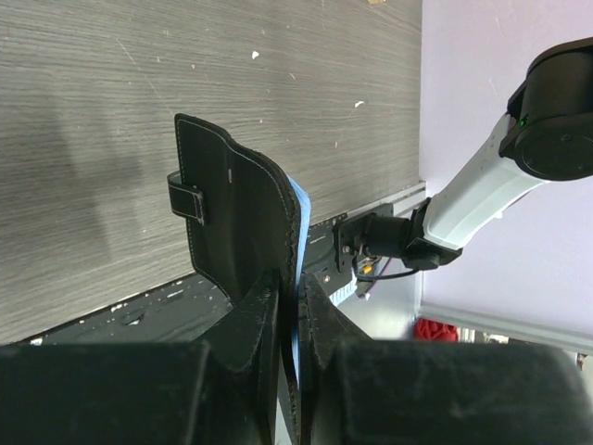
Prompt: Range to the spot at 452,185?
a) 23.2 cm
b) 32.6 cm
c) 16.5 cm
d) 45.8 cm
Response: d

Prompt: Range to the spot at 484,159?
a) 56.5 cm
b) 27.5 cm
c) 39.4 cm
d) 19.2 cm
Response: c

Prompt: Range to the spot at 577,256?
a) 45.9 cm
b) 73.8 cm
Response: b

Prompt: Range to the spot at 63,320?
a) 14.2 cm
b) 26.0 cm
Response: b

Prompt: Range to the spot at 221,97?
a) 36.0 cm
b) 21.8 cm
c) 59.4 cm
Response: a

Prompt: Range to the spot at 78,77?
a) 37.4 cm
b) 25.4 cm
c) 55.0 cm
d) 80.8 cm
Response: b

